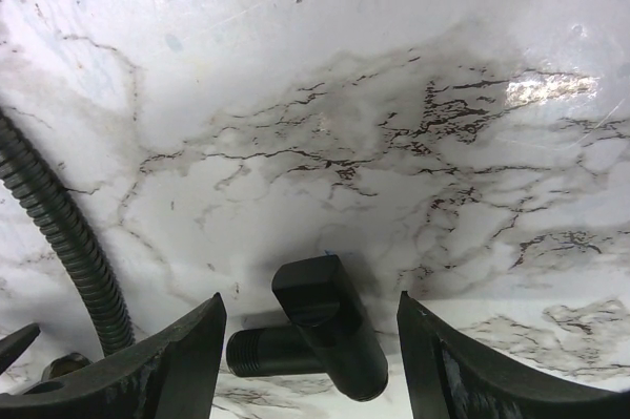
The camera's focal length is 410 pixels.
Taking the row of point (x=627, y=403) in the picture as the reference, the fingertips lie above it.
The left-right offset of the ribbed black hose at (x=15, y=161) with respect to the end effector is 10.1 cm to the left.
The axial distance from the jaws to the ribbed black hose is 3.4 cm.
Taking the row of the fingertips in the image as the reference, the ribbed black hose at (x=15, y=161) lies above it.
